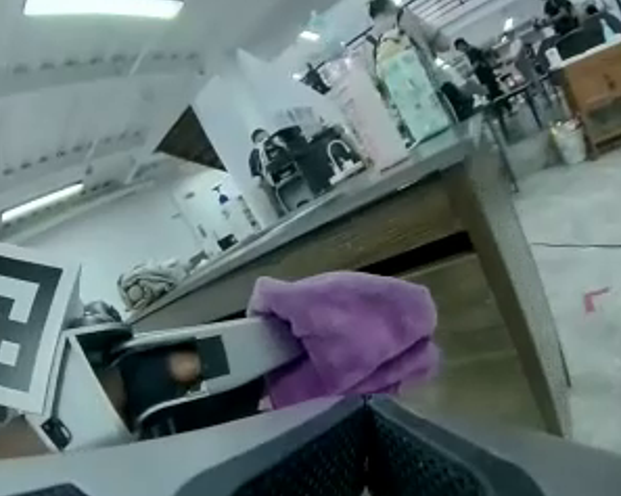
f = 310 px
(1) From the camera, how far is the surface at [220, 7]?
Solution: Approx. 268.7 cm
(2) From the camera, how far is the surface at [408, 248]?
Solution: Approx. 25.9 cm
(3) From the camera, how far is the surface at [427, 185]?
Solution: Approx. 22.9 cm
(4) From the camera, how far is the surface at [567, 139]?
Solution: Approx. 184.5 cm
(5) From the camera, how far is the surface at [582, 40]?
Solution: Approx. 163.4 cm
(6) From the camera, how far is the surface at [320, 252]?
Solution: Approx. 30.9 cm
